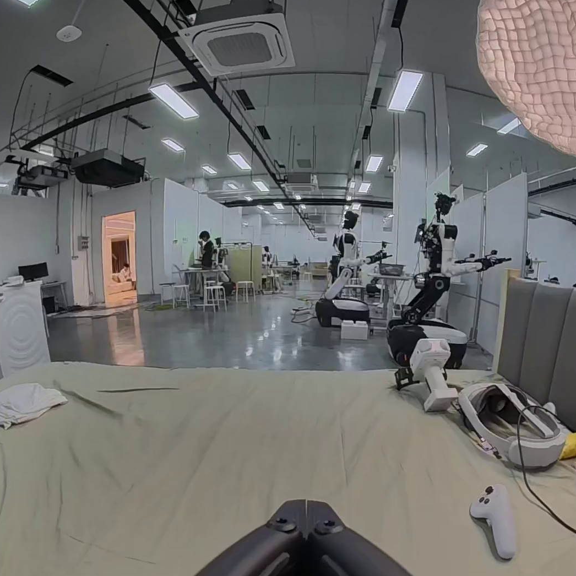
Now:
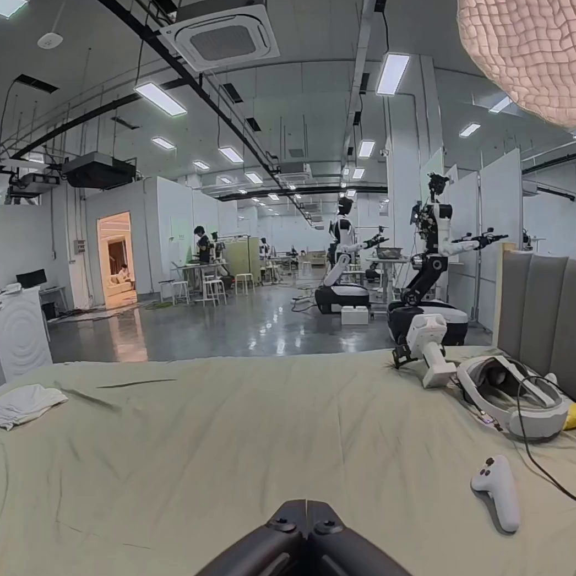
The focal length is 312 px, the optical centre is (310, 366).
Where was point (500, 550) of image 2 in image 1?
out of view
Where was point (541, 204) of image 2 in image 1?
[544, 227]
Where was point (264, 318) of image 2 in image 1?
[262, 326]
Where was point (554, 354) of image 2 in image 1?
[553, 383]
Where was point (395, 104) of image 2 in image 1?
[405, 121]
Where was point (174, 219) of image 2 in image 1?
[179, 222]
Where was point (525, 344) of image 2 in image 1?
[525, 372]
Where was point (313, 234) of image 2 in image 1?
[315, 245]
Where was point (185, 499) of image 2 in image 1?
[189, 515]
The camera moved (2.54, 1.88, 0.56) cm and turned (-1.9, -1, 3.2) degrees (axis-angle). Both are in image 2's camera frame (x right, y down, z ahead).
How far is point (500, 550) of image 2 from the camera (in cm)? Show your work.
Same point in image 1: out of view, so can't triangulate
Estimated depth: about 29.8 cm
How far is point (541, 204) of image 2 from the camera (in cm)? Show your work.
Same point in image 1: (544, 227)
Lens distortion: too large to triangulate
Estimated depth: about 613.9 cm
